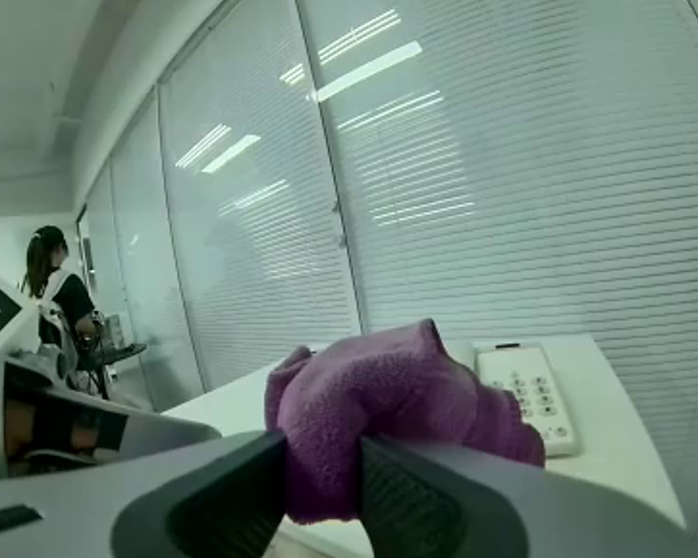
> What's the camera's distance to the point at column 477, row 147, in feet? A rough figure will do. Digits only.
2
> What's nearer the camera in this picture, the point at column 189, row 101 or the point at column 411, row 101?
point at column 411, row 101
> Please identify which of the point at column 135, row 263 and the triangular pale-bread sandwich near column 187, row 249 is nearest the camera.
Not visible.
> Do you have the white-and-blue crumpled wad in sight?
Nope.
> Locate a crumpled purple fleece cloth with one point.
column 384, row 398
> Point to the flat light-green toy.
Not in frame.
